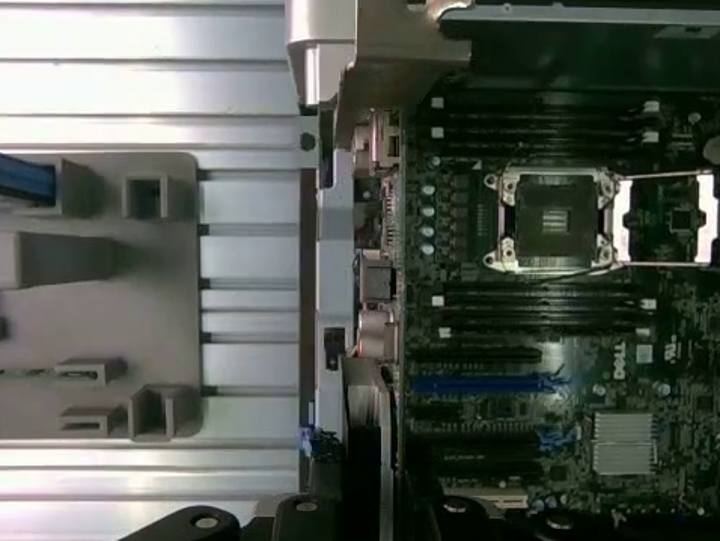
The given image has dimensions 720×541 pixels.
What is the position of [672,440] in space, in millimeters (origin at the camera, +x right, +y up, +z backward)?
(228, -124, -433)

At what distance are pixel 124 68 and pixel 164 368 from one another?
22.2 centimetres

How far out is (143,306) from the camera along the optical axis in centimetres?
43.1

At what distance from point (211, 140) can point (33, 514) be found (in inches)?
12.29

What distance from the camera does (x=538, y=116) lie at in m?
0.420

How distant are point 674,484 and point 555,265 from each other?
0.185 meters

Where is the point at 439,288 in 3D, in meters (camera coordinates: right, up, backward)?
(0.055, -0.013, -0.415)

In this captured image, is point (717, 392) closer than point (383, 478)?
No

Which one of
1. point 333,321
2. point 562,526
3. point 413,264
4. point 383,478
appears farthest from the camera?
point 413,264

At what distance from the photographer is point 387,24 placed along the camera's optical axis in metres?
0.116

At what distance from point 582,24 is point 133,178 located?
11.08 inches

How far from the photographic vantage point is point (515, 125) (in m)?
0.420

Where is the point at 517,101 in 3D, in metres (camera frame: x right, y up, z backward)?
(0.110, 0.118, -0.420)

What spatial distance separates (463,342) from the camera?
1.390 feet

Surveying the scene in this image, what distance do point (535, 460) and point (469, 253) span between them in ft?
0.517

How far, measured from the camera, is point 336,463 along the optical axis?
13.2cm

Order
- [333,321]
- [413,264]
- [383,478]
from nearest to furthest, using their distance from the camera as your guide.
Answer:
[383,478]
[333,321]
[413,264]

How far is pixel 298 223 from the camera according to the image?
43.8 cm

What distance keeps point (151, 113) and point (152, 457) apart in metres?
0.256

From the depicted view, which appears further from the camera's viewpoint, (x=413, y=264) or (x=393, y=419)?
(x=413, y=264)

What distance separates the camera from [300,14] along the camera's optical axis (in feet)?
0.881

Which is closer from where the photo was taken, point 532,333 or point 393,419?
point 393,419

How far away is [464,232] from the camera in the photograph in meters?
0.419
